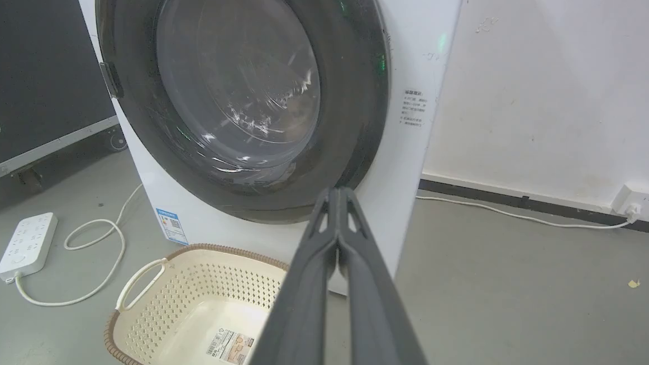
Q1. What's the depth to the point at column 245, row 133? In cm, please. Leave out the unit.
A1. 53.4

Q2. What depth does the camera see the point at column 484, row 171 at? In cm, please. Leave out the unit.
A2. 90.5

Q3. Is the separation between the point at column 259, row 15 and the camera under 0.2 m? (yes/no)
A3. No.

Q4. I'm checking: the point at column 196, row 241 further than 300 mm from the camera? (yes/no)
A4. Yes.

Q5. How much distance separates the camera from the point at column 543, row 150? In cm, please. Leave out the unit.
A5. 81.1

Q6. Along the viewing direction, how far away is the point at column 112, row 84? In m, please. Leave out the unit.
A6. 0.469

